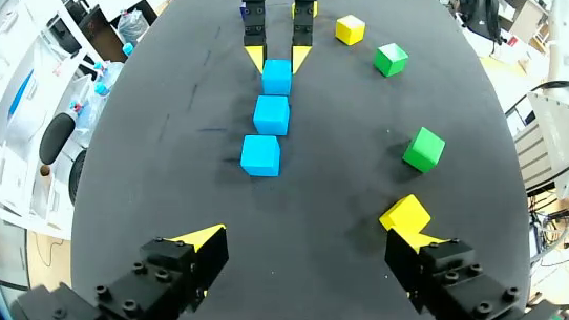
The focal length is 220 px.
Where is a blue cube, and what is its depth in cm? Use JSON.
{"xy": [276, 78], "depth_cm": 22.7}
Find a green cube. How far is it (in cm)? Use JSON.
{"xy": [423, 153], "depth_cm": 18.9}
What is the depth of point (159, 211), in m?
0.200
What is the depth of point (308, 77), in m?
0.266
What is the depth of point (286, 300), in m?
0.166
